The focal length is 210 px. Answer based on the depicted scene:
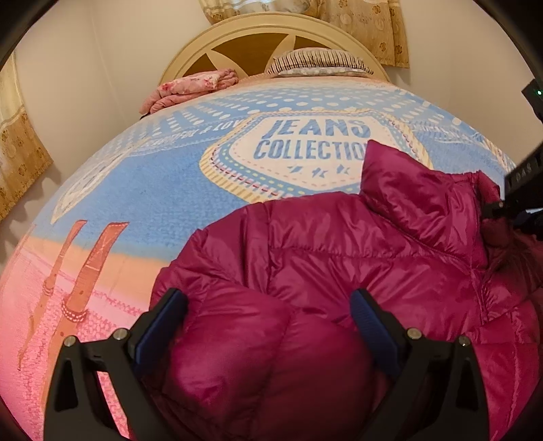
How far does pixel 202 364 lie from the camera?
7.2 centimetres

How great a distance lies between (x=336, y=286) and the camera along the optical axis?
0.103 metres

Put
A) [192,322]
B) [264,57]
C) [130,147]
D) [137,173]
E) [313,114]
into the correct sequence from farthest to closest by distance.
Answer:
[264,57]
[130,147]
[313,114]
[137,173]
[192,322]

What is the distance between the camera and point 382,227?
119mm

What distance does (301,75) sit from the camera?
891mm

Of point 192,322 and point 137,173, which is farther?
point 137,173

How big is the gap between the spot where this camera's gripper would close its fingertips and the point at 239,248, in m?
0.032

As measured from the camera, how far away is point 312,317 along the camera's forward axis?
0.305 ft

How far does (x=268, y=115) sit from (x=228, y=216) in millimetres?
341

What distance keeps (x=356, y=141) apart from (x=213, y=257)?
0.823 feet

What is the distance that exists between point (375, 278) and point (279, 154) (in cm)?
19.8

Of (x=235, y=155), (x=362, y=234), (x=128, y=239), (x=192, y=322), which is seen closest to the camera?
(x=192, y=322)

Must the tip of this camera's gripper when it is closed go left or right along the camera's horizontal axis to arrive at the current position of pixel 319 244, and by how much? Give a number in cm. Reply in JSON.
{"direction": "right", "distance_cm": 3.1}

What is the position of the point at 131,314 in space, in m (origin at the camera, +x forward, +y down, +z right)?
(0.124, 0.064, -0.102)

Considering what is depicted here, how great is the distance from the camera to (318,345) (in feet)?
0.267

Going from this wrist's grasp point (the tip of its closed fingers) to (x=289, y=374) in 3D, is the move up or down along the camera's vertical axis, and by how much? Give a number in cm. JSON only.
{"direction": "down", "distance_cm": 2.7}

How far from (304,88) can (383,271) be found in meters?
0.720

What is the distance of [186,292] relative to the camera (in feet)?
0.349

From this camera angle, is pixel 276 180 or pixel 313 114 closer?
pixel 276 180

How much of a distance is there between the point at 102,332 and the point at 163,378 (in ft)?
0.311

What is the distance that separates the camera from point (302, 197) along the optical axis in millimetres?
144

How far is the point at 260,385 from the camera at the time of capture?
2.77 inches

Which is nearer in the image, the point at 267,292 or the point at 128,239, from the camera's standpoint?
the point at 267,292

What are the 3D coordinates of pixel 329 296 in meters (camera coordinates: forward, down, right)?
(0.100, 0.035, 0.033)

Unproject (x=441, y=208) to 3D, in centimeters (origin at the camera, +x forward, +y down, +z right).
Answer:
(10.8, -1.6, 12.7)

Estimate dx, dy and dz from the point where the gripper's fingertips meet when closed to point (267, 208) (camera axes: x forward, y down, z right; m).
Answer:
(0.008, -0.050, 0.002)

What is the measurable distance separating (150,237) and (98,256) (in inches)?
3.13
